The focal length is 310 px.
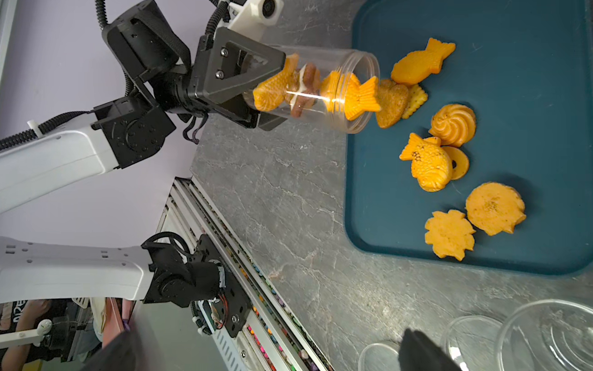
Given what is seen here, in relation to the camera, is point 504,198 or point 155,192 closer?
point 504,198

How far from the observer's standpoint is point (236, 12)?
12.31 inches

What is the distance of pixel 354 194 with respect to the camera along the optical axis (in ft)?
1.287

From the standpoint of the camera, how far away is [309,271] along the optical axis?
0.429 m

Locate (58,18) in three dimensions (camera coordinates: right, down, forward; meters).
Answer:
(-0.410, -0.268, 0.481)

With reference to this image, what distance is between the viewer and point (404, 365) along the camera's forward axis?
9.7 cm

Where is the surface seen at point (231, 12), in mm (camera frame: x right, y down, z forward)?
(-70, -171, 315)

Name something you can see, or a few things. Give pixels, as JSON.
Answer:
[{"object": "clear plastic jar", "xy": [329, 94]}]

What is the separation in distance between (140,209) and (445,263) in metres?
0.692

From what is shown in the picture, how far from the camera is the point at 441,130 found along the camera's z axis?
31.9 cm

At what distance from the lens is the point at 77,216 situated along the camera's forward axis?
651 millimetres

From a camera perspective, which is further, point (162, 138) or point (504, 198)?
point (162, 138)

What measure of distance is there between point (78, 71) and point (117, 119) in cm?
34.9

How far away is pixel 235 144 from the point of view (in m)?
0.598

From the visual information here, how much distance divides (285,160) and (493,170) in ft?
0.912

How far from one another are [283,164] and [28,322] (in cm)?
124.6

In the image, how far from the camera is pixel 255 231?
0.520 meters

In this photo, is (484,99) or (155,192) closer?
(484,99)
